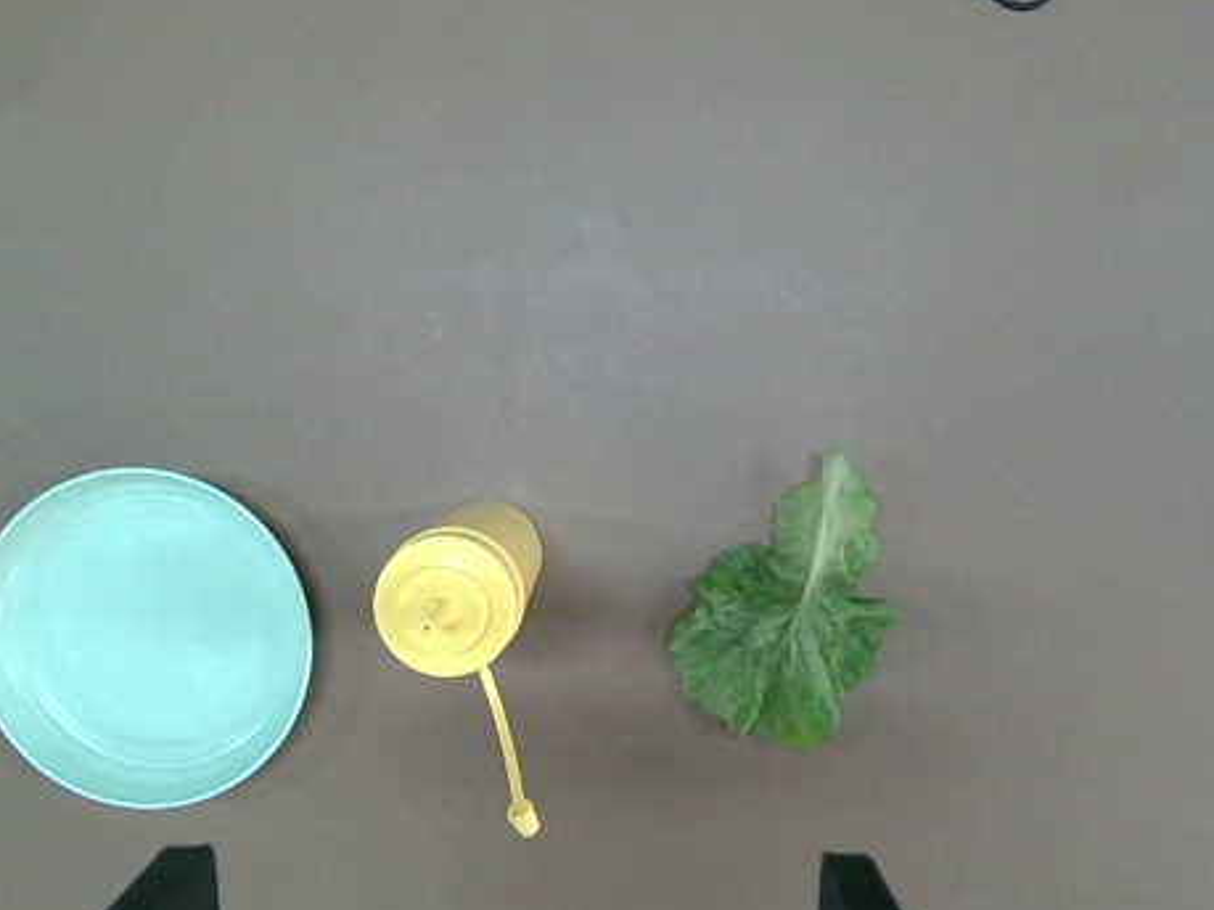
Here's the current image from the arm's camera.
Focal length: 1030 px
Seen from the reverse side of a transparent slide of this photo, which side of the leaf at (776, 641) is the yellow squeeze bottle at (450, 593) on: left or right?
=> Right
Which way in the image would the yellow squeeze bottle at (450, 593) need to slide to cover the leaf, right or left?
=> Right
